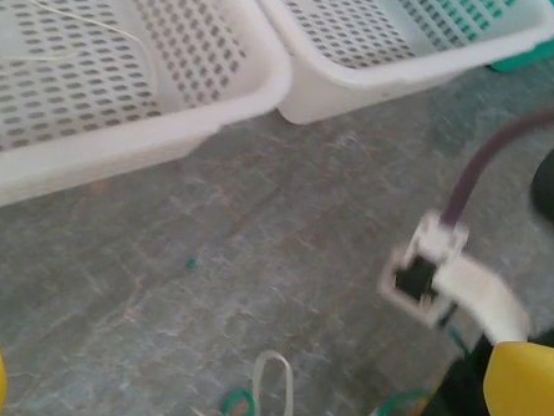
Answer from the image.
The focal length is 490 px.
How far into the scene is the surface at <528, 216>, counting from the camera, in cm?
44.8 cm.
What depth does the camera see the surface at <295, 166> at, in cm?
38.5 cm.
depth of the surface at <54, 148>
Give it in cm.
20.8 cm.
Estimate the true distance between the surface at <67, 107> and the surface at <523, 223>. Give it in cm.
38.5 cm.
